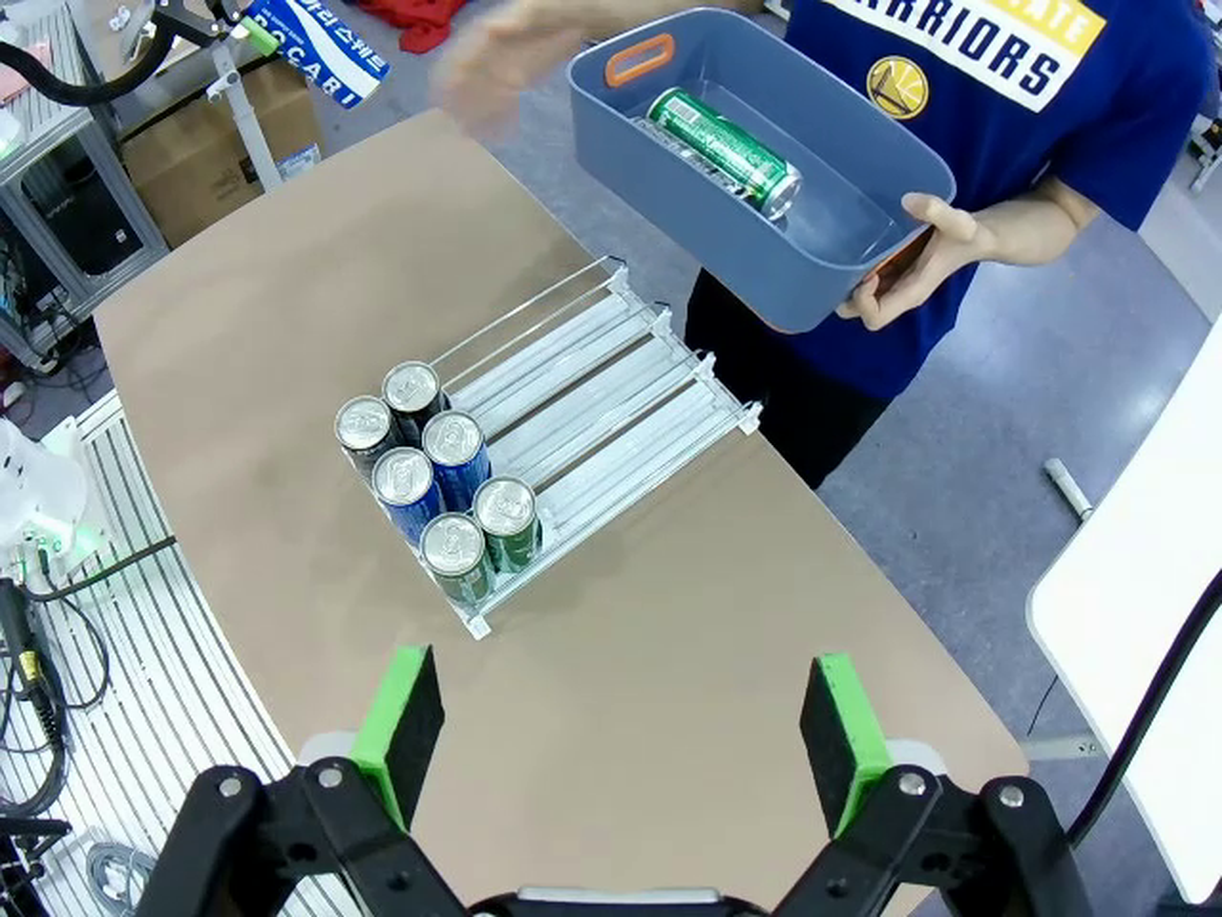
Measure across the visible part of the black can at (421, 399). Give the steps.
Physical size ≈ 4.8 cm
Endpoints: (392, 414), (440, 390)
Size in pixels = √((440 − 392)² + (414 − 390)²) = 54 px
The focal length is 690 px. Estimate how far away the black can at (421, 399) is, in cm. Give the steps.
Distance = focal length × physical size ÷ size in pixels = 690 × 4.8 ÷ 54 = 61.3 cm
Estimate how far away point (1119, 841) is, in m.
1.391
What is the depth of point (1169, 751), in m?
0.639
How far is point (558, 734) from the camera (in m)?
0.614
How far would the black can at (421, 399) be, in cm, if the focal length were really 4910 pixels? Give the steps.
Distance = focal length × physical size ÷ size in pixels = 4910 × 4.8 ÷ 54 = 436.4 cm
